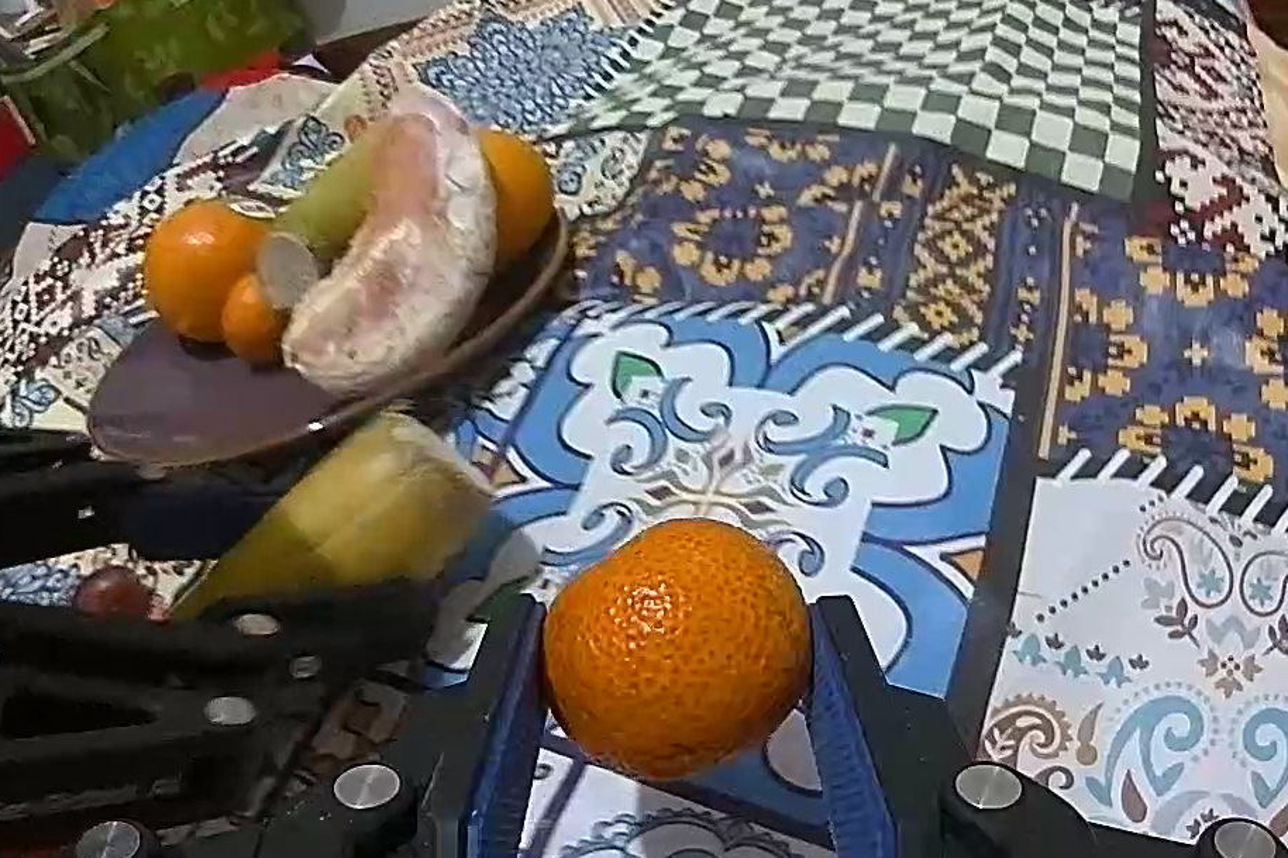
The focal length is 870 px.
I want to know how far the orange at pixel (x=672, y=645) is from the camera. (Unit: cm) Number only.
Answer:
10.1
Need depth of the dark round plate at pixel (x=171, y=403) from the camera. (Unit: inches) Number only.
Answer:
11.7
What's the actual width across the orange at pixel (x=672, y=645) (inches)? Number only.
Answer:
1.4
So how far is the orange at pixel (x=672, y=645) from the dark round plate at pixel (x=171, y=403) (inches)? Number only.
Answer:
10.9
